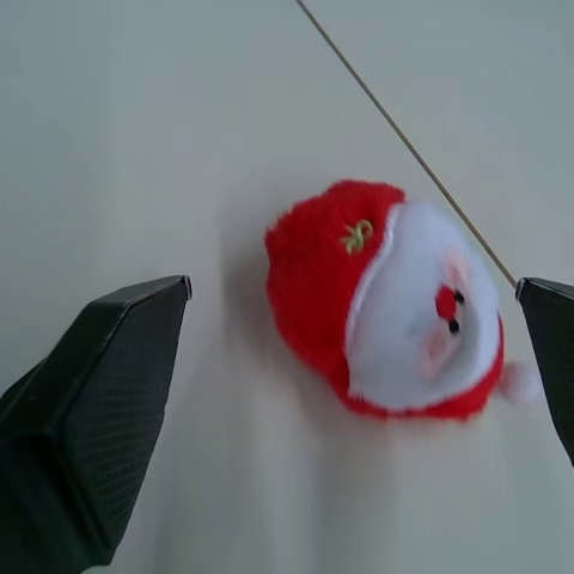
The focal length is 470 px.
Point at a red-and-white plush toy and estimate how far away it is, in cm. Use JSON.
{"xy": [383, 298], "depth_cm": 12.7}
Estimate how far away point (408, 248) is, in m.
0.130
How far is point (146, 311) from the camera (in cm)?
7.8
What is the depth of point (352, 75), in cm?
24.0
